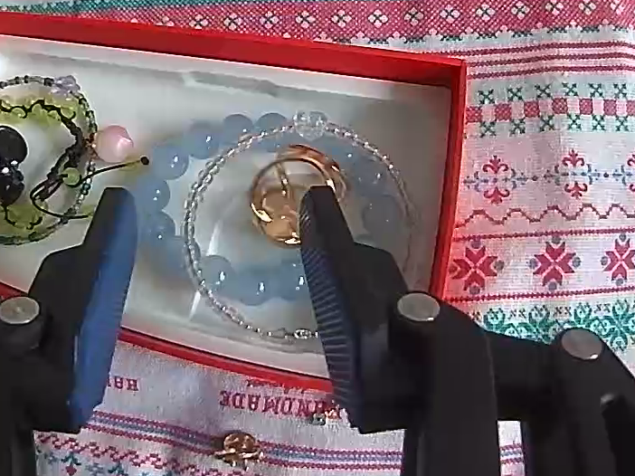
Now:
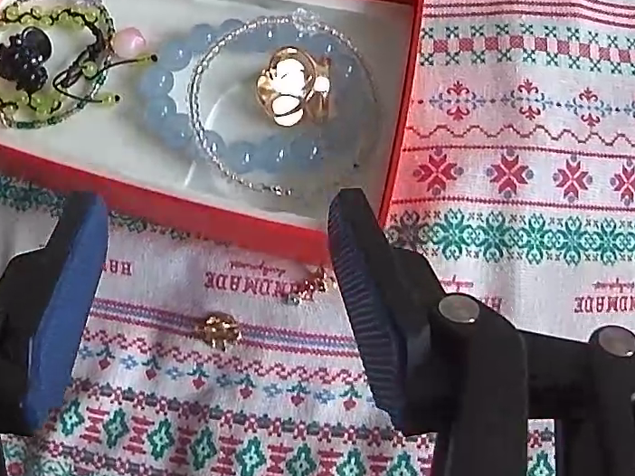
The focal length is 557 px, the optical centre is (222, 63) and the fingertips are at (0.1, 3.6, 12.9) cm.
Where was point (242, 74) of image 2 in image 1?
[248, 183]
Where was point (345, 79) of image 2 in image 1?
[373, 187]
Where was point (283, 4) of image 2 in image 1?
[293, 93]
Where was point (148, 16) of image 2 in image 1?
[135, 108]
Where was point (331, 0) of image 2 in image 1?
[350, 85]
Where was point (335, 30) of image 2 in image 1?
[356, 134]
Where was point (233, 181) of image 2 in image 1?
[244, 324]
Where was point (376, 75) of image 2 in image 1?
[407, 175]
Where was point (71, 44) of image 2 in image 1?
[47, 144]
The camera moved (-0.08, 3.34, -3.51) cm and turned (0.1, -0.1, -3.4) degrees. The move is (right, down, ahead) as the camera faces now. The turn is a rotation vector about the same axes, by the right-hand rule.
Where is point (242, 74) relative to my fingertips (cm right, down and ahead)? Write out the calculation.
In image 1: (248, 183)
Lens distortion: small
With the camera's turn undone = (248, 183) rotated by (-0.1, 0.1, 3.4) degrees = (242, 185)
Disparity in y = 185 - 74 = 111 px
Pixels from centre = 185 - 63 = 122 px
Depth = (focal length × move down - pixels from centre × move ahead) / disparity = (557 × 3.34 - 122 × (-3.51)) / 111 = (1860.38 - (-428.22)) / 111 = 2288.6 / 111 = 20.6 cm
Right of the camera = (x - centre x) × depth / focal length = (242 - 222) × 20.6 / 557 = 0.7 cm
Down from the camera = (y - centre y) × depth / focal length = (74 - 63) × 20.6 / 557 = 0.4 cm
From the fingertips = (right, down, depth) - fingertips = (0.7, 0.4, 20.6) - (0.1, 3.6, 12.9) = (0.6, -3.2, 7.7) cm
Would closing now pinch that exact spot? no
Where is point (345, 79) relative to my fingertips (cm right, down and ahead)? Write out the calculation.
In image 1: (373, 187)
Lens distortion: small
With the camera's turn undone = (373, 187) rotated by (-0.1, 0.1, 3.4) degrees = (366, 197)
Disparity in y = 197 - 79 = 118 px
Pixels from centre = 197 - 63 = 134 px
Depth = (focal length × move down - pixels from centre × move ahead) / disparity = (557 × 3.34 - 134 × (-3.51)) / 118 = (1860.38 - (-470.34)) / 118 = 2330.72 / 118 = 19.8 cm
Right of the camera = (x - centre x) × depth / focal length = (345 - 222) × 19.8 / 557 = 4.4 cm
Down from the camera = (y - centre y) × depth / focal length = (79 - 63) × 19.8 / 557 = 0.6 cm
From the fingertips = (right, down, depth) - fingertips = (4.4, 0.6, 19.8) - (0.1, 3.6, 12.9) = (4.3, -3.0, 6.9) cm
Would closing now pinch that exact spot? no
